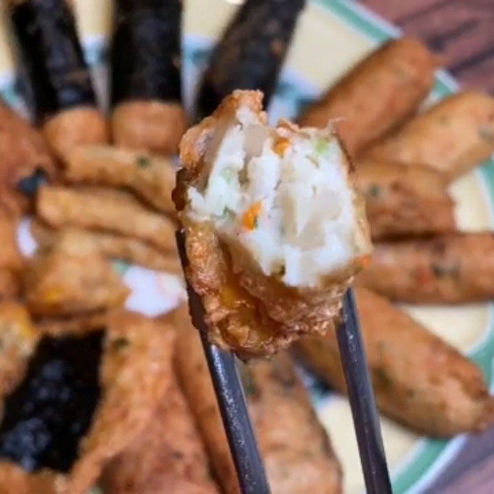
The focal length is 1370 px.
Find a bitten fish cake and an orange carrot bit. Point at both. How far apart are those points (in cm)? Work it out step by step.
Bitten fish cake: pixel (267, 226), depth ≈ 22.6 cm
Orange carrot bit: pixel (251, 216), depth ≈ 22.6 cm
Difference in the image plane ≈ 0.3 cm
Depth difference = 22.6 − 22.6 = 0.0 cm
Straight-line distance = √(difference in the image plane² + depth difference²) = √(0.3² + 0.0²) = 0.3 cm
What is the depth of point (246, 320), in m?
0.231
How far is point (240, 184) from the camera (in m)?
0.228
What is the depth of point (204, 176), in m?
0.226
